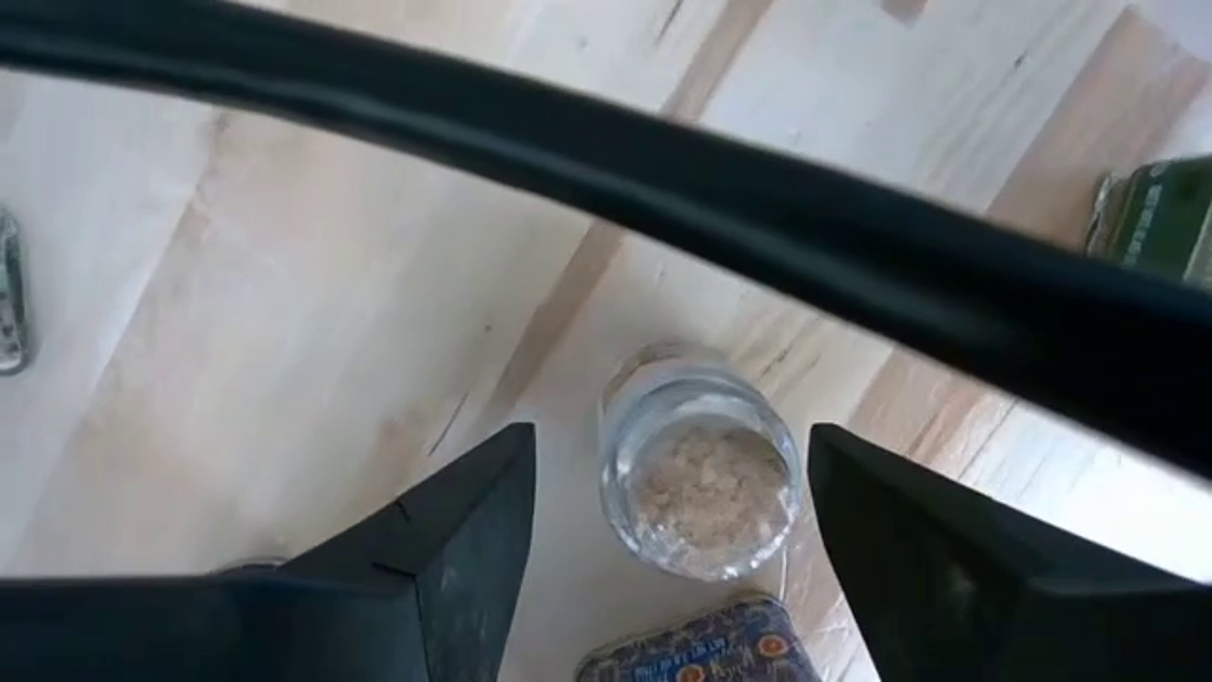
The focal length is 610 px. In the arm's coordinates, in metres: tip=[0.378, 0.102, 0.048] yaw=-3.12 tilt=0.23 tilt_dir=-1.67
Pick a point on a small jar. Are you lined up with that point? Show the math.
Small jar: pixel (701, 482)
Where the gripper would land: (678, 448)
Offset right in the image ≈ 0.005 m
Offset up in the image ≈ -0.006 m
Image right, in the arm's axes = (cos(yaw), sin(yaw)) = (cos(-3.12), sin(-3.12)) = (-1.000, -0.022)
Image up, in the arm's axes = (-sin(yaw), cos(yaw)) = (0.022, -1.000)
Move = offset right · image right + offset up · image up = 0.005 · (-1.000, -0.022) + (-0.006) · (0.022, -1.000) = (-0.005, 0.006) m
New position = tip + move = (0.378, 0.102) + (-0.005, 0.006) = (0.373, 0.108) m
Distance to move = √((-0.005)² + 0.006²) = 0.008 m
Lined up (within 0.02 m)? 0.008 < 0.02, so yes
